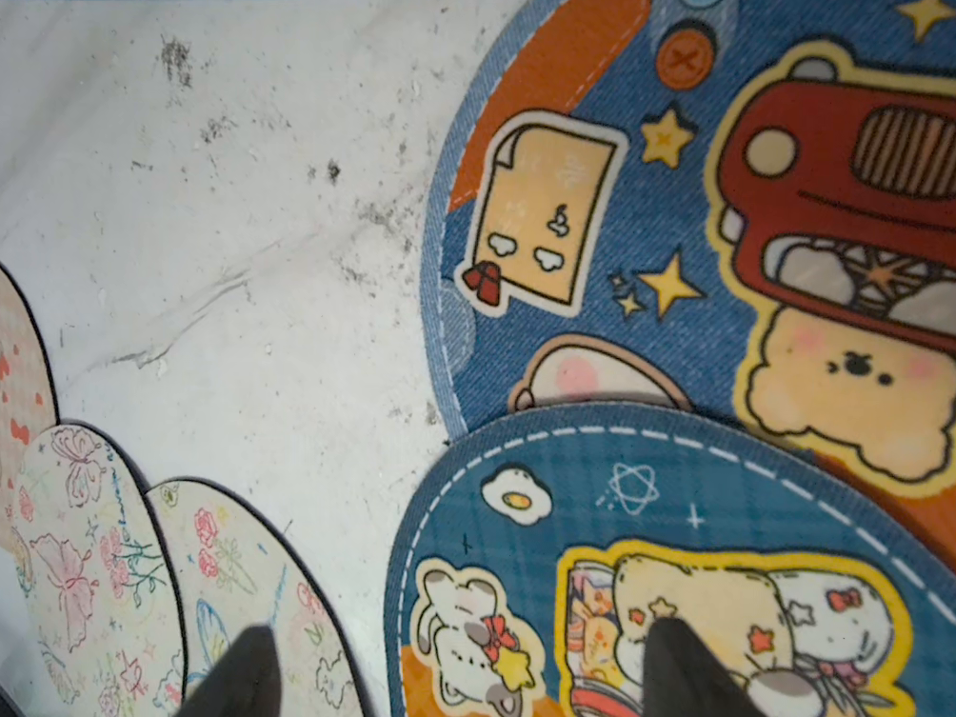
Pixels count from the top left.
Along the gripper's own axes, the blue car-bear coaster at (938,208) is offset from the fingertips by 4 inches to the right, 2 inches up and 2 inches forward.
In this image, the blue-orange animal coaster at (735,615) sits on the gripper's right.
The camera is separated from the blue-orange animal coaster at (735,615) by 6 inches.
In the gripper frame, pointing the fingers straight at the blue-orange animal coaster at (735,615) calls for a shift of 3 inches to the right and 2 inches down.
